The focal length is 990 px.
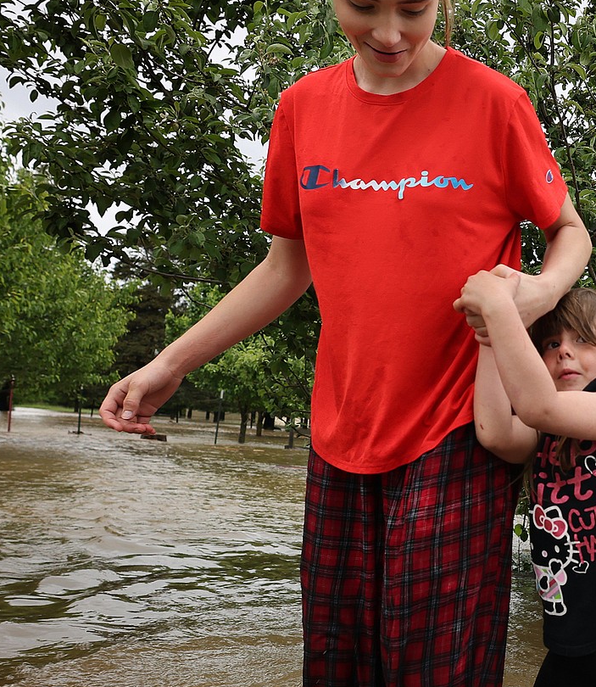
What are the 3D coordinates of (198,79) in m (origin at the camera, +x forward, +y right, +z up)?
(4.75, -0.45, 1.21)

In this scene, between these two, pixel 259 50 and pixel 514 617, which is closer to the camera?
pixel 259 50

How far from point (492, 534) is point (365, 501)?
0.88ft

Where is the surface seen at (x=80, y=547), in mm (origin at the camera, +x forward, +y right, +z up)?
(7583, -1652, -1551)

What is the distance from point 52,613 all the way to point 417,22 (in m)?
4.21

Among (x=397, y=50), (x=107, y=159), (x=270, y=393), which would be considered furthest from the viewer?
(x=270, y=393)

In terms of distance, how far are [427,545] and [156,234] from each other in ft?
11.5

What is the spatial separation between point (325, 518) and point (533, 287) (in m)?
0.65

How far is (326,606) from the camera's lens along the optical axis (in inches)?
81.1

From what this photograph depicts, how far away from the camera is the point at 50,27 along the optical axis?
4.93 metres

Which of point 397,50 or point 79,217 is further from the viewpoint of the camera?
point 79,217

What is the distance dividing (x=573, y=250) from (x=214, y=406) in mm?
50909

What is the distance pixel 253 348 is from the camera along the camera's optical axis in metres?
6.30

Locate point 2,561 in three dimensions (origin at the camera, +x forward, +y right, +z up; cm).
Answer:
(677, -199, -148)

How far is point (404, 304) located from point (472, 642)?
2.28ft

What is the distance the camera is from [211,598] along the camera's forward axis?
5770mm

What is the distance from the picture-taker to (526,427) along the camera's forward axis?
2.00 metres

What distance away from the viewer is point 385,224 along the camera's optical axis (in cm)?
198

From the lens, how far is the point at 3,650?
14.4 ft

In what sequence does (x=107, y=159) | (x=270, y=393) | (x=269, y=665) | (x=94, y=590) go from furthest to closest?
(x=270, y=393) → (x=94, y=590) → (x=107, y=159) → (x=269, y=665)

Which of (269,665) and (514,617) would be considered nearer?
(269,665)

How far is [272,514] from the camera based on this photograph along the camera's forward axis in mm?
10291

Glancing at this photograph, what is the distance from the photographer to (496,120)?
199cm
